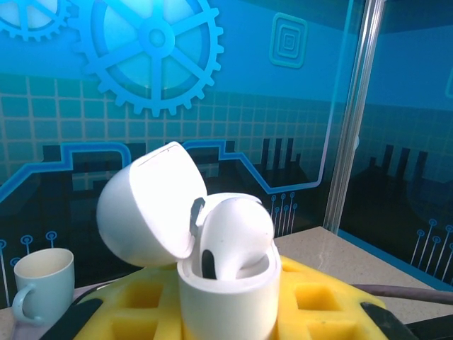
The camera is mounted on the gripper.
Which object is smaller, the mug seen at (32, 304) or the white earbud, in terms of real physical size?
the white earbud

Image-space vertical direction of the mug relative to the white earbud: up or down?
down

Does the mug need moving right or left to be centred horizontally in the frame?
right

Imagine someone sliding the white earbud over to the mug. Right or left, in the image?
left

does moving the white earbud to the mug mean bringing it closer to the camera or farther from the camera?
farther

